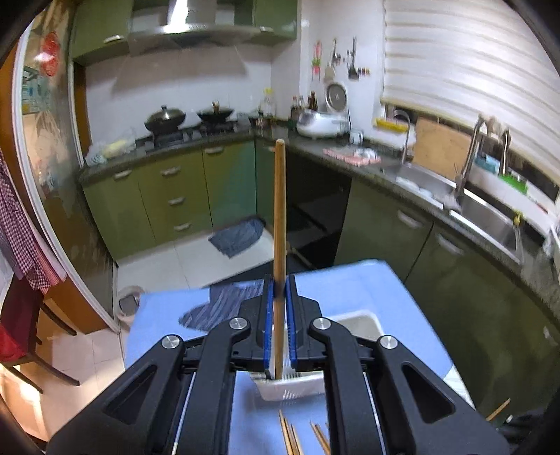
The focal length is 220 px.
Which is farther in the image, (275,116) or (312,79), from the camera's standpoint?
(275,116)

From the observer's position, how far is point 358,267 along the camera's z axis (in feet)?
1.631

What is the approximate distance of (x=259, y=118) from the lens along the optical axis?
62.12 inches

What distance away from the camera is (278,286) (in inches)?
4.68

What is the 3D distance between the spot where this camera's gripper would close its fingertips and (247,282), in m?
0.346

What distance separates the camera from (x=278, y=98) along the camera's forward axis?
177.7 centimetres

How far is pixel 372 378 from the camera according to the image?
61 mm

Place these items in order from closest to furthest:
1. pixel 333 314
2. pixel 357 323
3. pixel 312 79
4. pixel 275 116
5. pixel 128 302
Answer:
pixel 357 323 < pixel 333 314 < pixel 128 302 < pixel 312 79 < pixel 275 116

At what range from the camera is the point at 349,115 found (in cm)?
132.7

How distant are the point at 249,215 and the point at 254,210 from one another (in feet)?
0.210

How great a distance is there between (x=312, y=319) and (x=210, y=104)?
6.570 feet

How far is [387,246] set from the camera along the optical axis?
0.814m

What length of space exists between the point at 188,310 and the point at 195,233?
1.360m

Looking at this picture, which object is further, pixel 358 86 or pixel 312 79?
pixel 312 79

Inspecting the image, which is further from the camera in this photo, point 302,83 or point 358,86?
point 302,83

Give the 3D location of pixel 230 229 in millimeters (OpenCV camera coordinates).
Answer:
(-409, -1, 1816)

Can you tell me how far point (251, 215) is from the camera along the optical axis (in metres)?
1.869

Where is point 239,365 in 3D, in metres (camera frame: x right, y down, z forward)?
(-0.014, 0.049, 0.066)

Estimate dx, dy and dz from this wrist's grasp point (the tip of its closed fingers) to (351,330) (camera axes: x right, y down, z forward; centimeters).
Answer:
(8.6, 8.5, 9.4)

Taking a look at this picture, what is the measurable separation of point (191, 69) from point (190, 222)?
1317 mm

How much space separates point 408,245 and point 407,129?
797 millimetres

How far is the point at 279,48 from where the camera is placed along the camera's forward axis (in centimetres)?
149.3

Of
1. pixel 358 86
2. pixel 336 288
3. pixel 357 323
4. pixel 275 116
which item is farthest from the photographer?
pixel 275 116

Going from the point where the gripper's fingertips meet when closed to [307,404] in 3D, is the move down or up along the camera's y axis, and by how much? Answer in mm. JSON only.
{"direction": "down", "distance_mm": 236}

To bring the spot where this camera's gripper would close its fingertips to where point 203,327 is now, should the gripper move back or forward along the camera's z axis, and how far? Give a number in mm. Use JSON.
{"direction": "forward", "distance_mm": 229}

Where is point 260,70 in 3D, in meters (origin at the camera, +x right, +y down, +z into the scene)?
(-0.167, -1.532, 1.659)

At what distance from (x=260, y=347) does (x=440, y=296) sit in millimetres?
865
